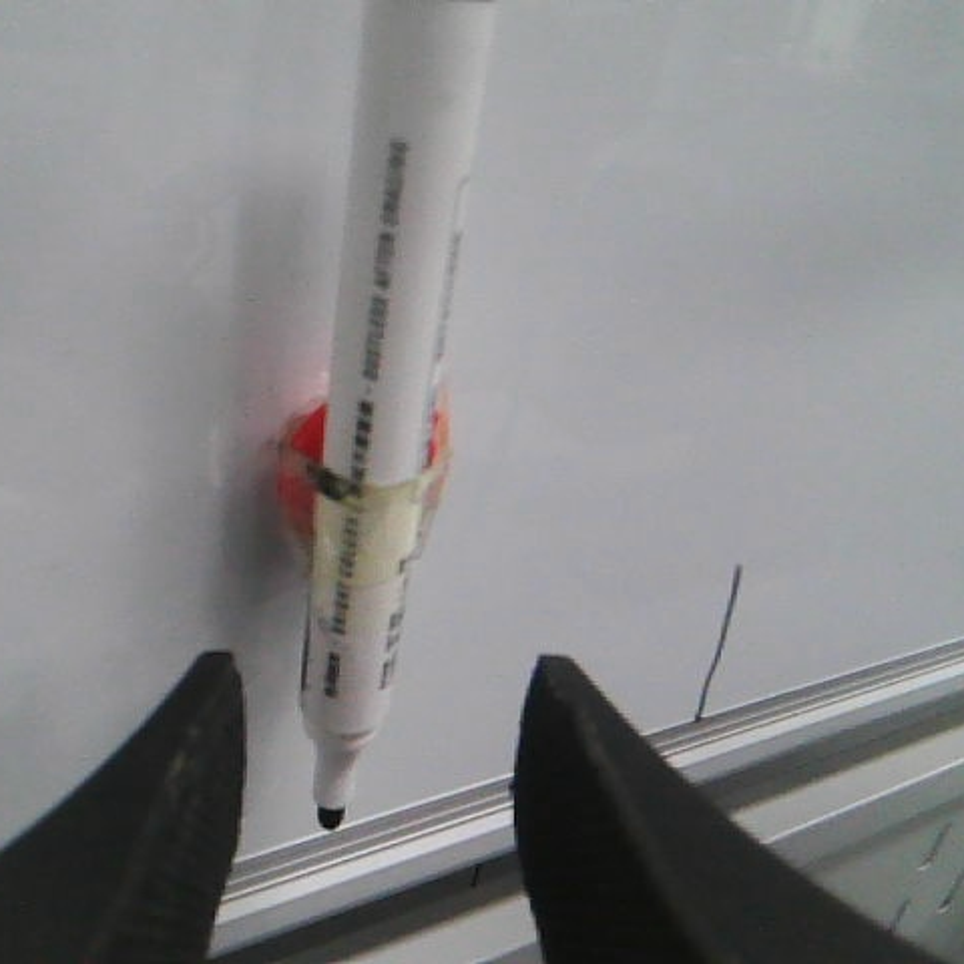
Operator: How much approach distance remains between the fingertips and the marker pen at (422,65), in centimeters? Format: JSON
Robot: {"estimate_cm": 2.3}
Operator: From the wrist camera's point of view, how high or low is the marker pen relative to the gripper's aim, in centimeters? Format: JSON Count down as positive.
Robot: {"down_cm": -7.2}
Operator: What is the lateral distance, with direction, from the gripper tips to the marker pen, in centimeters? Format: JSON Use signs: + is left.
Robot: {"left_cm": -0.4}
